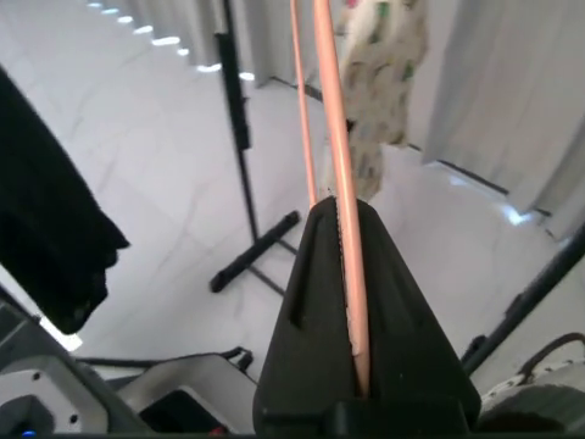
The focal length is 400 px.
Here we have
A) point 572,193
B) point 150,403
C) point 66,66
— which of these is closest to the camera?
point 150,403

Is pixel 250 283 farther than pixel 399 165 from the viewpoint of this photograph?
No

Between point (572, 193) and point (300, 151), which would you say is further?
point (300, 151)

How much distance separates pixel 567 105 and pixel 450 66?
1.233ft

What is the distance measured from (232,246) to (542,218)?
108.7 centimetres

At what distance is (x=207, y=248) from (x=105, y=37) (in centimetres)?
162.6

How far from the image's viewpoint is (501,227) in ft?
4.441

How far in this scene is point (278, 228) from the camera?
137.2cm

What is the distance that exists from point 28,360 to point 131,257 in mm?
988

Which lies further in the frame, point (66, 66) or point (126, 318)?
point (66, 66)

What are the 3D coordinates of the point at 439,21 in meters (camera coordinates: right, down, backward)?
(0.459, -0.619, -1.208)

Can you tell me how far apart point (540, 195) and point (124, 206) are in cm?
147.3

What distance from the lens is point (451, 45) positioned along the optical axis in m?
1.233

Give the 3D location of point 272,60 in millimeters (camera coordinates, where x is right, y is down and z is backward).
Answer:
(-96, -763, -1893)

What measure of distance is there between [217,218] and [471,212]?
919 millimetres

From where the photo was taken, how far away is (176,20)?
2014 millimetres

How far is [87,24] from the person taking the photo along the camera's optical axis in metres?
2.347

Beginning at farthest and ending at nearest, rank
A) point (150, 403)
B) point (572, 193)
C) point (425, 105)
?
point (425, 105)
point (572, 193)
point (150, 403)

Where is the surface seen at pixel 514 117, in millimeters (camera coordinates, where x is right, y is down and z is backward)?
(724, -331, -1250)

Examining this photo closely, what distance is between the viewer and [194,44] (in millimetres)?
1960

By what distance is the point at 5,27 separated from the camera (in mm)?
2369

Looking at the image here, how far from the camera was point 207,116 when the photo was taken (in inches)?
70.78

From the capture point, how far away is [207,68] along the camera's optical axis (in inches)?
79.64
